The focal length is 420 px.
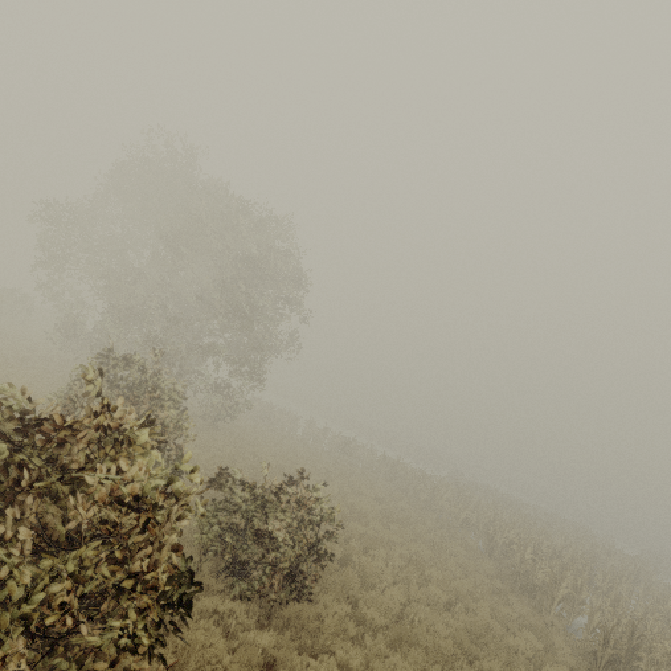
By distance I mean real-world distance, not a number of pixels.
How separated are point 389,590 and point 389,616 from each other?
4.57ft

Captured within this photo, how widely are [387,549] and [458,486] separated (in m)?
19.9

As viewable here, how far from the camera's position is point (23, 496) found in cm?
416

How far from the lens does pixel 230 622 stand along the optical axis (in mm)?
7417

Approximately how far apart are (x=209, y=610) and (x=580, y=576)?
633 inches

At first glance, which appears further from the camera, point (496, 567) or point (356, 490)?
point (356, 490)

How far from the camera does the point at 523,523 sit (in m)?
25.5

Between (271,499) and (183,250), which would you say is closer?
(271,499)

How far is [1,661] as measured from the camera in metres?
3.28

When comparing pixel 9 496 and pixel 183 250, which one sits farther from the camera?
pixel 183 250

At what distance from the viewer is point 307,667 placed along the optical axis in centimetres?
762

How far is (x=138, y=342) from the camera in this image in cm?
1981

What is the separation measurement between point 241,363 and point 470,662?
48.3 ft

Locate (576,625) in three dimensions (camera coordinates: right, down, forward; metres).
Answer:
(8.98, 10.78, 15.39)

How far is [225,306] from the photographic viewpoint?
19.9 metres

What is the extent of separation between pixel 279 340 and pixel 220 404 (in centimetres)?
481

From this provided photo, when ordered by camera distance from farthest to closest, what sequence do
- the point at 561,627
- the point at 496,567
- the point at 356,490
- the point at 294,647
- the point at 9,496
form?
the point at 356,490, the point at 496,567, the point at 561,627, the point at 294,647, the point at 9,496

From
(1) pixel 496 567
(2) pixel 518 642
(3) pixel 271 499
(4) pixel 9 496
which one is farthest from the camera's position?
(1) pixel 496 567

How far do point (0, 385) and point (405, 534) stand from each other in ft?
51.6

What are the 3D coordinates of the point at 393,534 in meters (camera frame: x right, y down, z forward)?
(2.31, 7.74, 16.48)

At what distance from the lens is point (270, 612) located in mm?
8725

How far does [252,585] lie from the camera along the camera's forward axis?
8002 millimetres
